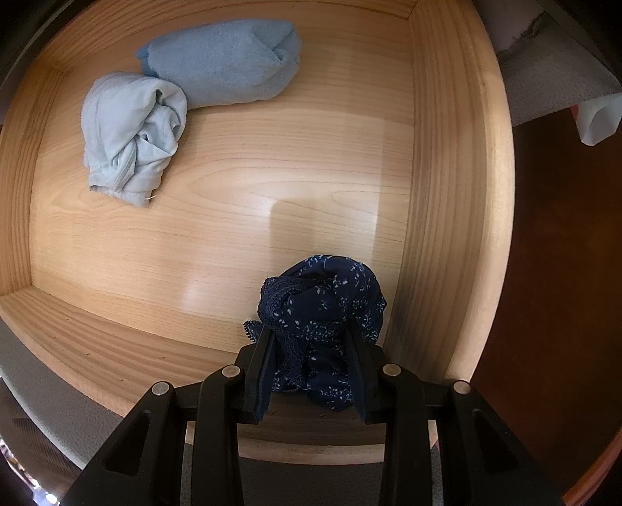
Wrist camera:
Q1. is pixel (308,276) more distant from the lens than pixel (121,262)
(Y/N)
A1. N

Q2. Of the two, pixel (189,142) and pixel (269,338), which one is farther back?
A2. Pixel (189,142)

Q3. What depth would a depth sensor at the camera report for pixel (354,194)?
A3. 174 mm

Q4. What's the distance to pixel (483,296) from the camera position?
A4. 76 mm

